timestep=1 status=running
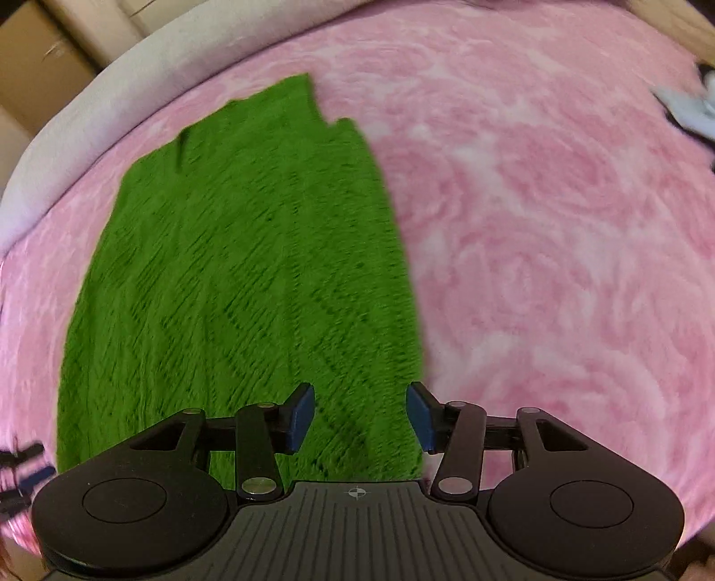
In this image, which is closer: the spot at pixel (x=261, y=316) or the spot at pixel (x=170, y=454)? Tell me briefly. The spot at pixel (x=170, y=454) is closer.
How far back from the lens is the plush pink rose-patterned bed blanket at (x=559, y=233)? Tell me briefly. Estimated at 21 centimeters.
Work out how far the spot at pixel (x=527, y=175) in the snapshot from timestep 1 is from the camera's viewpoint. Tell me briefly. It's roughly 23 centimeters from the lens.
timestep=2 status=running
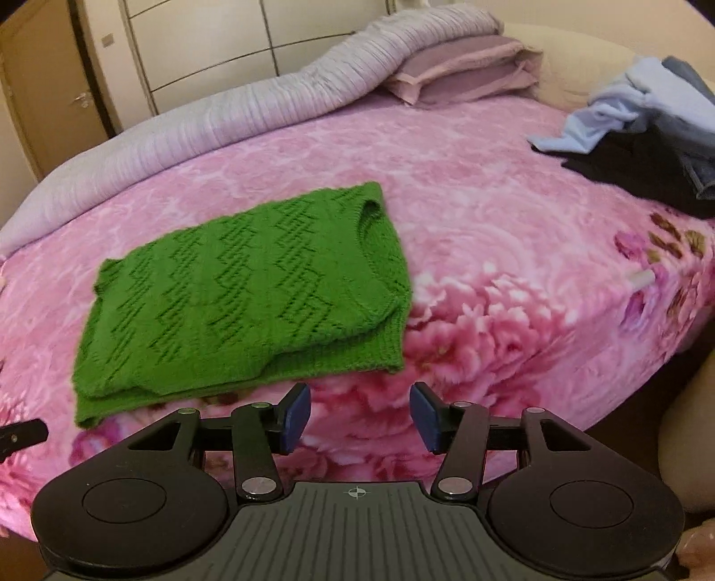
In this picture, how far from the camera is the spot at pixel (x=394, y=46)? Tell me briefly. Estimated at 70 centimeters.
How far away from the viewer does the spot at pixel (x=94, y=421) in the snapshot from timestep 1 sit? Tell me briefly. It's 24 centimeters away.
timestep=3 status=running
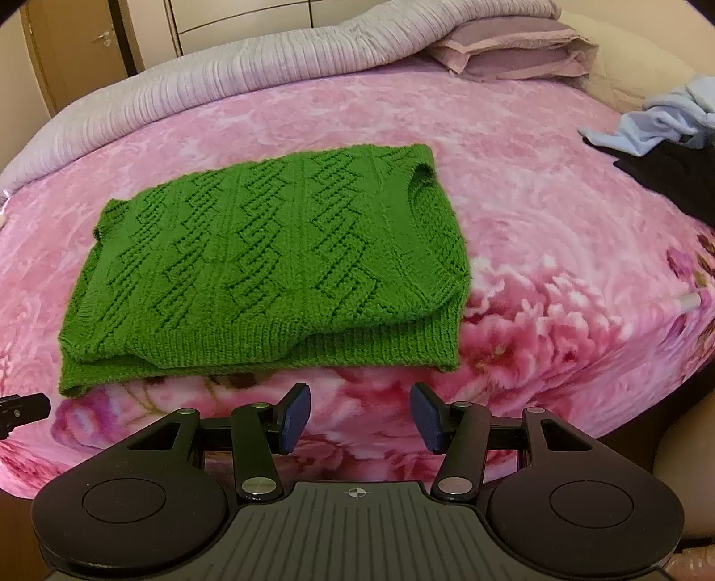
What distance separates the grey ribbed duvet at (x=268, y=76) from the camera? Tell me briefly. Somewhere near 65 centimeters.
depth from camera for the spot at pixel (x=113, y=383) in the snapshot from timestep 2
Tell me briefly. The spot at pixel (x=113, y=383) in the snapshot from timestep 2 sits about 24 centimeters away.
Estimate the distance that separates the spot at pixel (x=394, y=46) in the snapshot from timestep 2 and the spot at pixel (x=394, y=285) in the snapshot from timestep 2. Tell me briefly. About 81 centimeters.
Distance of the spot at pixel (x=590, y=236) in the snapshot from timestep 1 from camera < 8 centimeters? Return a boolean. false
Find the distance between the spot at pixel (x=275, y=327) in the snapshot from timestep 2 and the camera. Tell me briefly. Somewhere near 26 centimeters.
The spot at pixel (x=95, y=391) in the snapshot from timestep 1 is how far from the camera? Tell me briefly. I'd say 25 centimeters.
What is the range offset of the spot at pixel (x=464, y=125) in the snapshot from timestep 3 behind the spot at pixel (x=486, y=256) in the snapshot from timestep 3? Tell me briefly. That's about 20 centimeters.
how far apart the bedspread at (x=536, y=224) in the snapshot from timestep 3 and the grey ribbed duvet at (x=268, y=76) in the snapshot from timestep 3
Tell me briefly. I get 73 centimeters.
